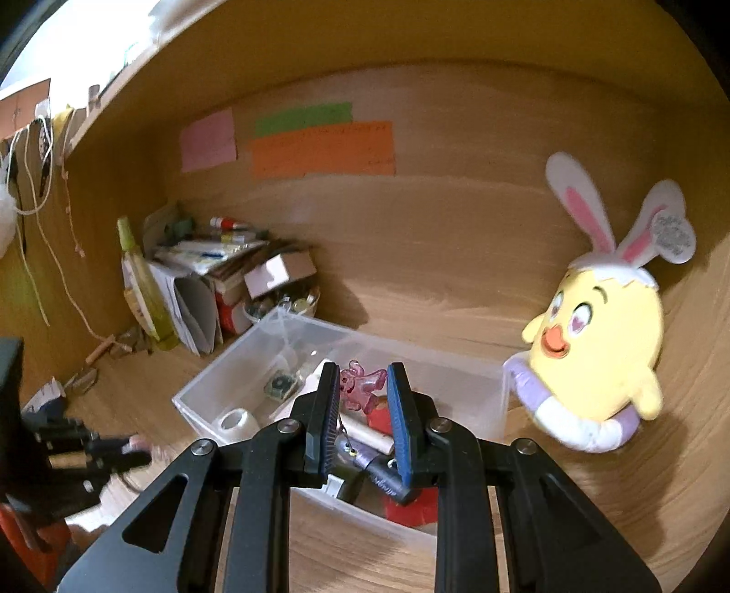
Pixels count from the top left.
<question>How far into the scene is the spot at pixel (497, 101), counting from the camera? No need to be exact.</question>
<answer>0.21 m</answer>
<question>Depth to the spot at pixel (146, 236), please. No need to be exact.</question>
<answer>0.36 m</answer>
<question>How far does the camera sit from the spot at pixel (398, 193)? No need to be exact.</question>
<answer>0.30 m</answer>
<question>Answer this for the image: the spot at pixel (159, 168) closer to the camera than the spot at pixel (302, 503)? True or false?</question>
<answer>false</answer>
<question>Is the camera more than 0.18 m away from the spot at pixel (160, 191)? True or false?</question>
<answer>true</answer>
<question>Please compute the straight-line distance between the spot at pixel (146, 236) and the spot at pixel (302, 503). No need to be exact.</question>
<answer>0.45 m</answer>
